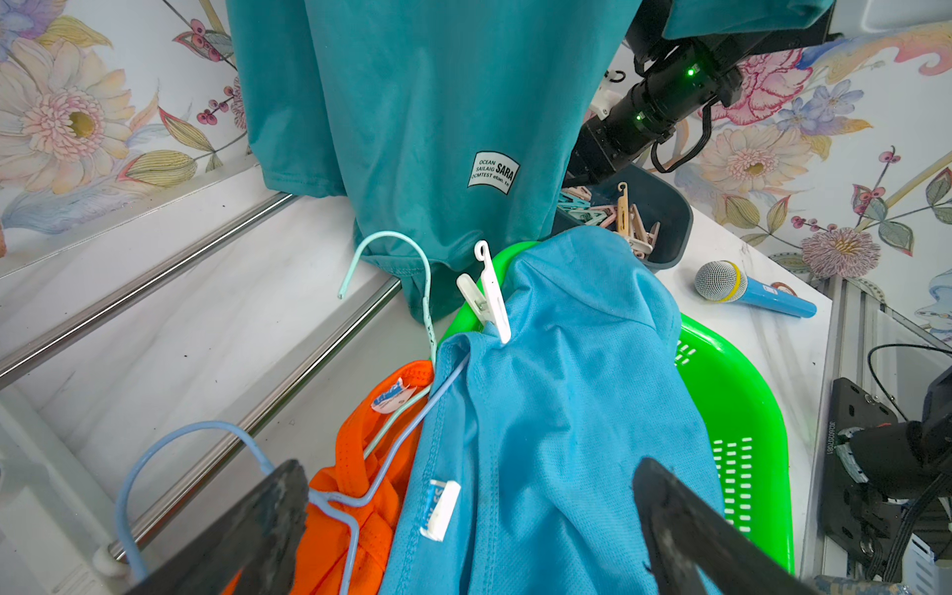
Along the direction of approach, how far does the orange garment at x=356, y=453 lie ahead of the tips, in cm? Reply in plain English.
Looking down the gripper's axis, the fingertips are behind the orange garment at x=356, y=453 by 5.5 centimetres.
Should the TCP slide left or right to align with the orange garment at x=356, y=453? Reply in plain English.
Horizontally, the orange garment at x=356, y=453 is offset from the gripper to the left.
